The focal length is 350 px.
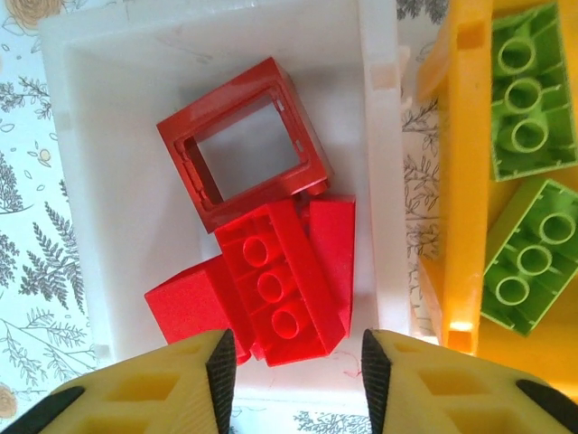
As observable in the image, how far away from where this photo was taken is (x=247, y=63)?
0.153m

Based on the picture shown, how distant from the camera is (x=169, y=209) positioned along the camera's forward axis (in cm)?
17.6

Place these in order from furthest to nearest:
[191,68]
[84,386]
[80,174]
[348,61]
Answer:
[348,61]
[191,68]
[80,174]
[84,386]

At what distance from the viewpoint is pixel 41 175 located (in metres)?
0.224

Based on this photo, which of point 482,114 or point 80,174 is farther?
point 80,174

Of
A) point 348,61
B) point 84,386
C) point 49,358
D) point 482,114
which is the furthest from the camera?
point 49,358

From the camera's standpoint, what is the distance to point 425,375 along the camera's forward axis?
69 mm

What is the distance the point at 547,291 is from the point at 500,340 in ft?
0.100

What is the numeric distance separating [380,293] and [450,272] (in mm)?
22

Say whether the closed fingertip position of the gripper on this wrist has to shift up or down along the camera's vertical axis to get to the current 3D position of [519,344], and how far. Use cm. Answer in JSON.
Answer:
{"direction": "down", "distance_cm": 2.3}

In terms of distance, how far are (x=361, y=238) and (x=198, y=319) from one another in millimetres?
91

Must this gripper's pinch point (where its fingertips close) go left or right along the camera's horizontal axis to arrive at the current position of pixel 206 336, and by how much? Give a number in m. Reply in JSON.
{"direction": "left", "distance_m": 0.022}

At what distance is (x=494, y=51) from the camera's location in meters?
0.139

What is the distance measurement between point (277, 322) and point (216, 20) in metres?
0.113

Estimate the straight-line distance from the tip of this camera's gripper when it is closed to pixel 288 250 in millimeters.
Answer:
51

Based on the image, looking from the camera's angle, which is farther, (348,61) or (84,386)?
(348,61)

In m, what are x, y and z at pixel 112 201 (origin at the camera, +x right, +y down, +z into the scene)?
(-0.071, -0.006, 0.138)

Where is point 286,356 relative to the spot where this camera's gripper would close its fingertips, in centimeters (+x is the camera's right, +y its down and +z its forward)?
(-0.4, 2.4, 5.3)

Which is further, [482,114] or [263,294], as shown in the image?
[263,294]

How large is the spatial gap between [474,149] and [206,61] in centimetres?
10.7

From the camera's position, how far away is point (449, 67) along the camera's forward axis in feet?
0.318

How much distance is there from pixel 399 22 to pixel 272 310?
0.479 feet

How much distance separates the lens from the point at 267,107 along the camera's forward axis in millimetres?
184

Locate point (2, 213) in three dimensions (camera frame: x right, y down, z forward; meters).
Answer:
(-0.196, -0.003, 0.236)

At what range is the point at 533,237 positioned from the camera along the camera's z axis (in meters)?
0.149

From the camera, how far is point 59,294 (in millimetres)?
236

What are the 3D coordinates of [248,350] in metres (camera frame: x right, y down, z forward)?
(-0.017, 0.053, 0.140)
